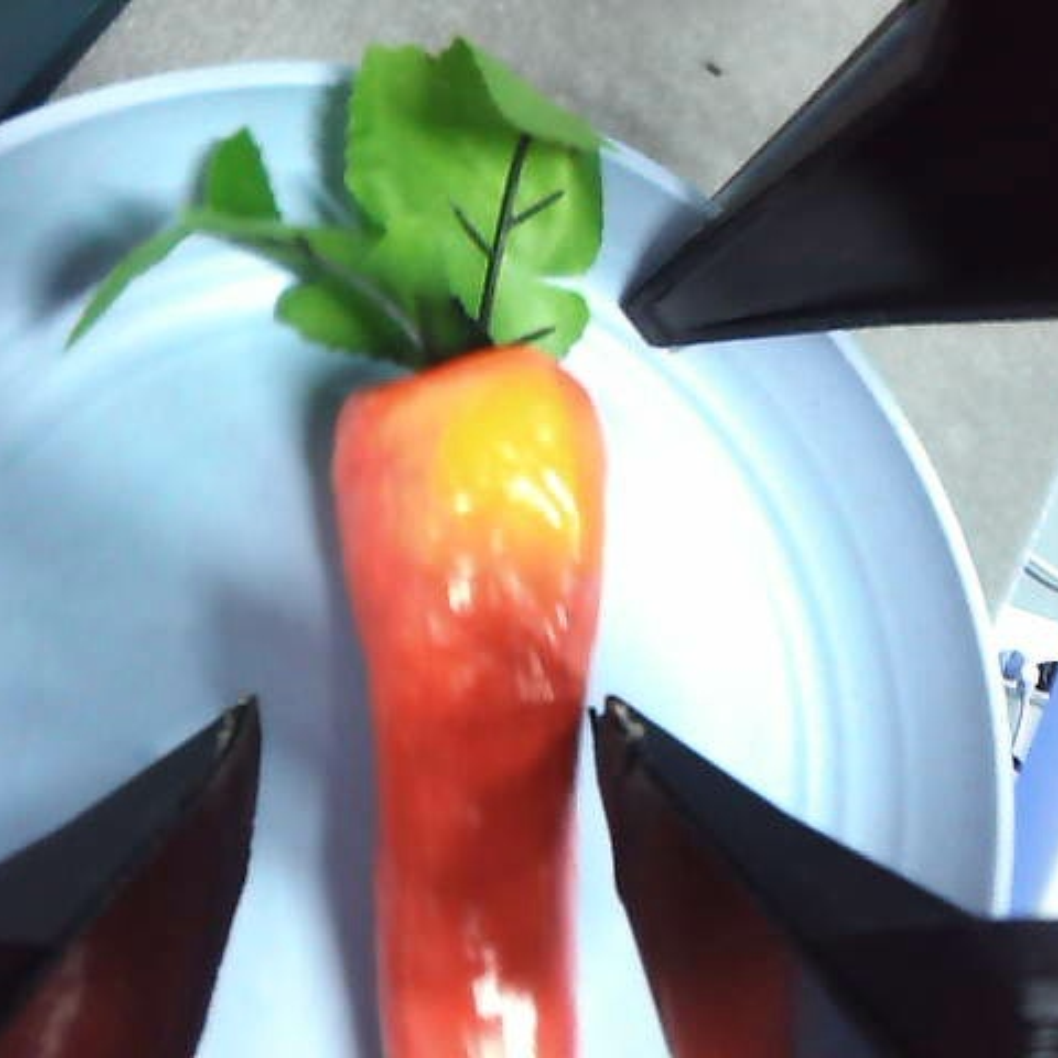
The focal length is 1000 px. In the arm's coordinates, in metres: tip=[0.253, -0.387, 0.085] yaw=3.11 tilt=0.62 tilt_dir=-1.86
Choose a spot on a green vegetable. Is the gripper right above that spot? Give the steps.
Green vegetable: pixel (470, 175)
Where the gripper would land: (419, 735)
Gap right in the picture ≈ 0.011 m
Gap up in the picture ≈ 0.094 m
Picture right, in the arm's axes = (cos(yaw), sin(yaw)) = (cos(3.11), sin(3.11)) = (-1.000, 0.032)
Picture up, in the arm's axes = (-sin(yaw), cos(yaw)) = (-0.032, -1.000)
Move = gap right × picture right + gap up × picture up = 0.011 × (-1.000, 0.032) + 0.094 × (-0.032, -1.000) = (-0.014, -0.094) m
Target = tip + move = (0.253, -0.387) + (-0.014, -0.094) = (0.239, -0.481) m
Length of the move = √((-0.014)² + (-0.094)²) = 0.095 m
Lined up (within 0.02 m)? 0.095 ≥ 0.02, so no
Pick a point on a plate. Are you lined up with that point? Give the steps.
Plate: pixel (9, 556)
Where the gripper would land: (419, 735)
Gap right in the picture ≈ -0.061 m
Gap up in the picture ≈ 0.028 m
Picture right, in the arm's axes = (cos(yaw), sin(yaw)) = (cos(3.11), sin(3.11)) = (-1.000, 0.032)
Picture up, in the arm's axes = (-sin(yaw), cos(yaw)) = (-0.032, -1.000)
Move = gap right × picture right + gap up × picture up = -0.061 × (-1.000, 0.032) + 0.028 × (-0.032, -1.000) = (0.060, -0.030) m
Target = tip + move = (0.253, -0.387) + (0.060, -0.030) = (0.313, -0.417) m
Length of the move = √(0.060² + (-0.030)²) = 0.067 m
Lined up (within 0.02 m)? 0.067 ≥ 0.02, so no
